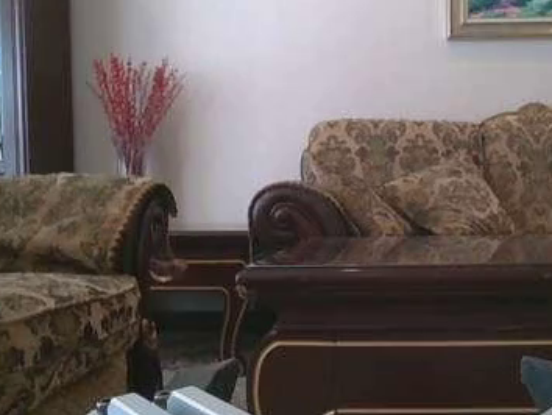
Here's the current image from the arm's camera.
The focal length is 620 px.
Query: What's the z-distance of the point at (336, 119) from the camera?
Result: About 262.3 centimeters.
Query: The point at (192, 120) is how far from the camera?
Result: About 297.6 centimeters.
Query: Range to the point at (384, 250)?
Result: About 103.8 centimeters.
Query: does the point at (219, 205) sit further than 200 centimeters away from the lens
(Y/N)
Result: Y.
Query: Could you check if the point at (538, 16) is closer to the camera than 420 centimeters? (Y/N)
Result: Y.
